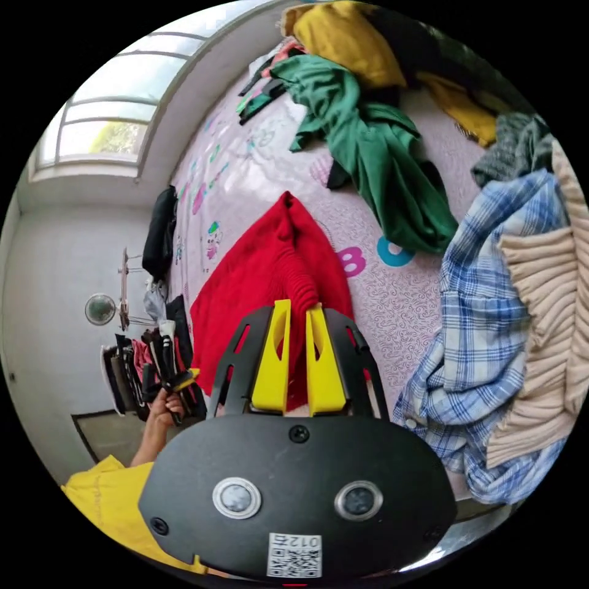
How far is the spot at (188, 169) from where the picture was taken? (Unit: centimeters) 81.1cm
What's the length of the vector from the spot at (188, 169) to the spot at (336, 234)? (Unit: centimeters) 121.9cm
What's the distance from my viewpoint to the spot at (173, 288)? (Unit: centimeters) 74.7cm
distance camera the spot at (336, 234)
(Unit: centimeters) 22.3cm
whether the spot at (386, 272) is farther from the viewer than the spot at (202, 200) no
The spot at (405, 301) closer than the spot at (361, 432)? no
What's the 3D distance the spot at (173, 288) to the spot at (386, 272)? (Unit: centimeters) 90.8cm
